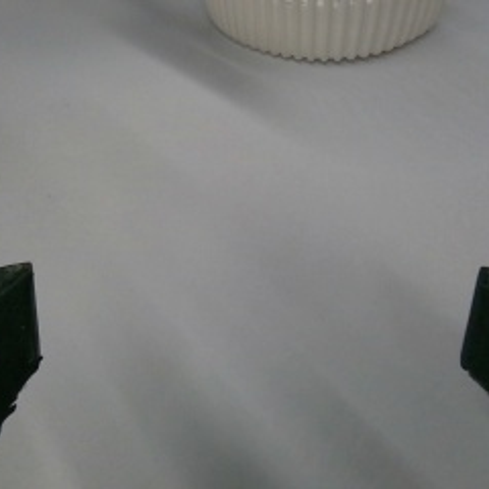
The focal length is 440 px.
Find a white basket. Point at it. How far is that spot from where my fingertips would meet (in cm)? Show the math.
Where the fingertips would meet: at (240, 270), depth ≈ 11.2 cm
White basket: at (306, 29), depth ≈ 22.6 cm
Ahead = object depth - fingertip depth = 22.6 - 11.2 = 11.4 cm
Right of the fingertips ≈ 4.3 cm
Down from the fingertips ≈ -11.6 cm
Total distance = √(ahead² + right² + down²) = √(11.4² + 4.3² + (-11.6)²) = 16.8 cm
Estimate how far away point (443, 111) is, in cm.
20.3
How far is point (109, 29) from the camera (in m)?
0.308
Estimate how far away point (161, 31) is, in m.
0.293
